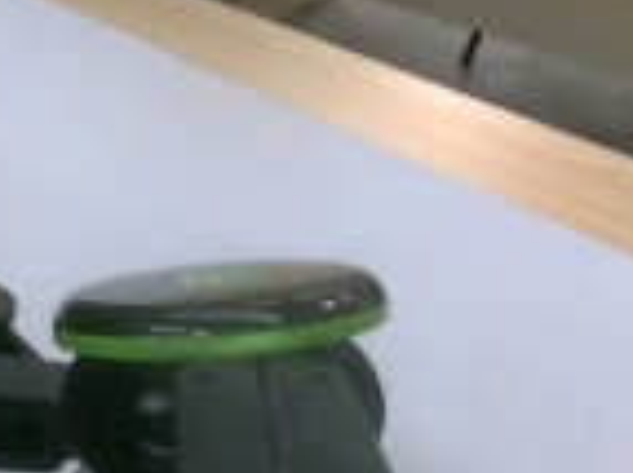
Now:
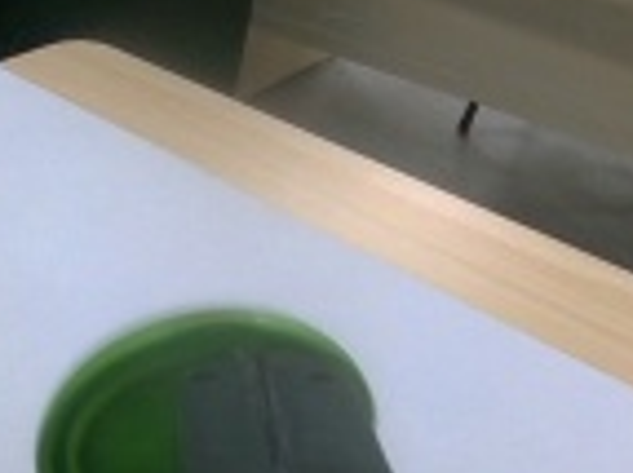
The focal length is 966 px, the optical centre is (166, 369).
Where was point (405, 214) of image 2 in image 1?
[401, 116]
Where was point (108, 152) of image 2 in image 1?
[104, 61]
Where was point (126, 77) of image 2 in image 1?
out of view
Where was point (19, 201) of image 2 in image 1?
[17, 108]
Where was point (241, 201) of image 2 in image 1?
[237, 103]
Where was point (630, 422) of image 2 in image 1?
[619, 281]
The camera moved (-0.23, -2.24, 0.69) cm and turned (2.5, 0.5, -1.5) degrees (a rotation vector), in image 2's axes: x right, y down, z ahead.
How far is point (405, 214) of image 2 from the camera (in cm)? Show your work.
In image 1: (401, 116)
Lens distortion: small
With the camera's turn undone = (401, 116) rotated by (-2.5, -0.5, 1.5) degrees = (396, 167)
Parallax in y = 167 - 214 = -47 px
Pixels from centre = 167 - 369 = -202 px
Depth = (focal length * move down - pixels from centre * move ahead) / parallax = (966 * (-2.24) - (-202) * 0.69) / (-47) = (-2163.84 - (-139.38)) / (-47) = -2024.46 / (-47) = 43.1 cm
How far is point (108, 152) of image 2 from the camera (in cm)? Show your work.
In image 1: (104, 61)
Lens distortion: small
With the camera's turn undone = (104, 61) rotated by (-2.5, -0.5, 1.5) degrees = (104, 105)
Parallax in y = 105 - 152 = -47 px
Pixels from centre = 105 - 369 = -264 px
Depth = (focal length * move down - pixels from centre * move ahead) / parallax = (966 * (-2.24) - (-264) * 0.69) / (-47) = (-2163.84 - (-182.16)) / (-47) = -1981.68 / (-47) = 42.2 cm
